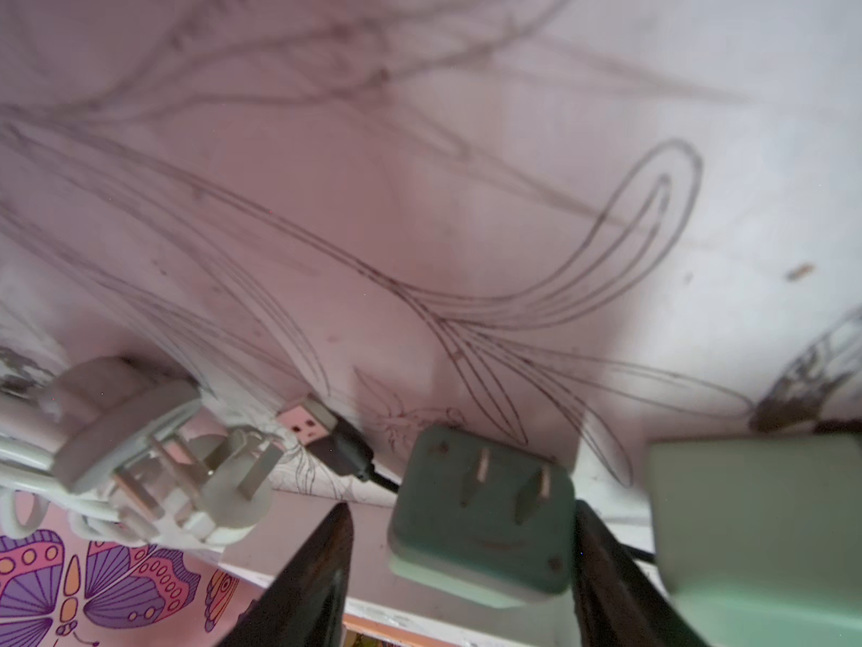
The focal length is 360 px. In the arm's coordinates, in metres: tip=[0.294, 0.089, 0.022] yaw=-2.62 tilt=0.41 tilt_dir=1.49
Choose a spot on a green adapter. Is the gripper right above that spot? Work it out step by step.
Green adapter: at (482, 520)
Spot straight below the gripper: (460, 524)
Error right in the image ≈ 0.006 m
Error up in the image ≈ 0.012 m
Image right, in the arm's axes = (cos(yaw), sin(yaw)) = (cos(-2.62), sin(-2.62)) = (-0.867, -0.498)
Image up, in the arm's axes = (-sin(yaw), cos(yaw)) = (0.498, -0.867)
Move = error right × image right + error up × image up = 0.006 × (-0.867, -0.498) + 0.012 × (0.498, -0.867) = (0.001, -0.013) m
Target = tip + move = (0.294, 0.089) + (0.001, -0.013) = (0.295, 0.076) m
Distance to move = √(0.001² + (-0.013)²) = 0.013 m
Lined up (within 0.02 m)? 0.013 < 0.02, so yes
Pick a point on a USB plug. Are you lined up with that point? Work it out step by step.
USB plug: at (313, 426)
Spot straight below the gripper: (460, 524)
Error right in the image ≈ -0.046 m
Error up in the image ≈ 0.009 m
Image right, in the arm's axes = (cos(yaw), sin(yaw)) = (cos(-2.62), sin(-2.62)) = (-0.867, -0.498)
Image up, in the arm's axes = (-sin(yaw), cos(yaw)) = (0.498, -0.867)
Move = error right × image right + error up × image up = -0.046 × (-0.867, -0.498) + 0.009 × (0.498, -0.867) = (0.044, 0.015) m
Target = tip + move = (0.294, 0.089) + (0.044, 0.015) = (0.338, 0.104) m
Distance to move = √(0.044² + 0.015²) = 0.046 m
Lined up (within 0.02 m)? 0.046 ≥ 0.02, so no
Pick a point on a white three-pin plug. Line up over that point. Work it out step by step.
White three-pin plug: at (127, 436)
Spot straight below the gripper: (460, 524)
Error right in the image ≈ -0.082 m
Error up in the image ≈ 0.020 m
Image right, in the arm's axes = (cos(yaw), sin(yaw)) = (cos(-2.62), sin(-2.62)) = (-0.867, -0.498)
Image up, in the arm's axes = (-sin(yaw), cos(yaw)) = (0.498, -0.867)
Move = error right × image right + error up × image up = -0.082 × (-0.867, -0.498) + 0.020 × (0.498, -0.867) = (0.081, 0.023) m
Target = tip + move = (0.294, 0.089) + (0.081, 0.023) = (0.375, 0.112) m
Distance to move = √(0.081² + 0.023²) = 0.084 m
Lined up to begin with (within 0.02 m)? 0.084 ≥ 0.02, so no
